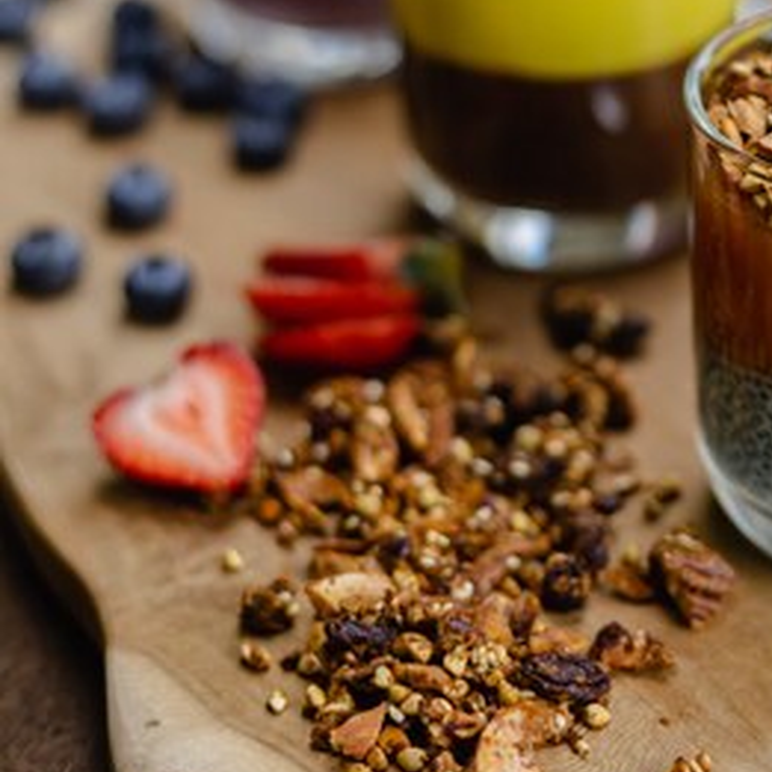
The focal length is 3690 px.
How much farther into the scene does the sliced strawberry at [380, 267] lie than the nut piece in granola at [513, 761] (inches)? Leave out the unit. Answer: 5.4
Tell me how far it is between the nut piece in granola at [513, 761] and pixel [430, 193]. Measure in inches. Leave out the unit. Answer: 8.0
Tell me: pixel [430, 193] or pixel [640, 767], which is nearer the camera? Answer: pixel [640, 767]
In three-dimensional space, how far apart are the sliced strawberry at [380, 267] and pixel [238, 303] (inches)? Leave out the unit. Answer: 1.3
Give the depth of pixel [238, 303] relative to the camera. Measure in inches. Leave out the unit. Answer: 30.6
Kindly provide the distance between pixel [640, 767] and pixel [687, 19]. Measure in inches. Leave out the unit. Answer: 7.7
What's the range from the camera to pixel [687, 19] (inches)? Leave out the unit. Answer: 30.6
